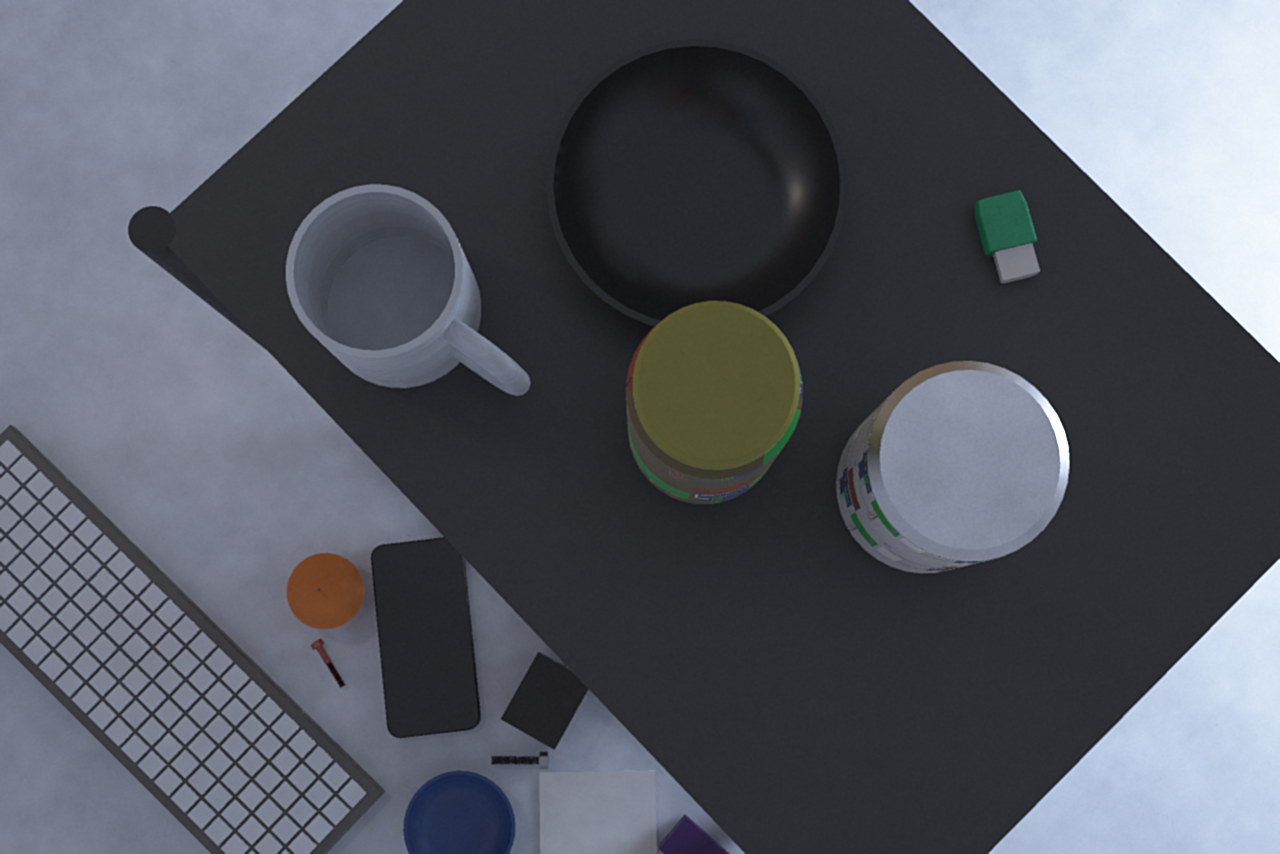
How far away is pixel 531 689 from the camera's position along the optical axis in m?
1.369

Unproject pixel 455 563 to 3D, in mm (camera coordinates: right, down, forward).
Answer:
(-151, 112, 1410)

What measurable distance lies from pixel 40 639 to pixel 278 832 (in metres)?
0.250

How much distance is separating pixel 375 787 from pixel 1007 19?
0.836 metres

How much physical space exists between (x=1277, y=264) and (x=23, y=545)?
1.068m

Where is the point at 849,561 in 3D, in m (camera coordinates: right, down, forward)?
(0.089, 0.057, 0.732)

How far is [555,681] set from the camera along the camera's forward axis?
4.494 feet

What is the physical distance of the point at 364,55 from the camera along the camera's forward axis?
0.760m

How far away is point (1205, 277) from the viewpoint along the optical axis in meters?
1.449

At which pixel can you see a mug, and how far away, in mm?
(392, 291), 742 mm

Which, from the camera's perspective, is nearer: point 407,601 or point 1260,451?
point 1260,451

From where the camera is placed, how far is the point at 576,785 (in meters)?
1.393

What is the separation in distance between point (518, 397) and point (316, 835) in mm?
748

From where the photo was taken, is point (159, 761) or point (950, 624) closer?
point (950, 624)

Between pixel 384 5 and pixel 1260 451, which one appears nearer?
pixel 1260 451

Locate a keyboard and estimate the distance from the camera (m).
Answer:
[161, 676], 1.390 m

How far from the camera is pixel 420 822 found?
1.384 m

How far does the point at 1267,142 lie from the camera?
1.463 meters

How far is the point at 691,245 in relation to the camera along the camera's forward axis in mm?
745
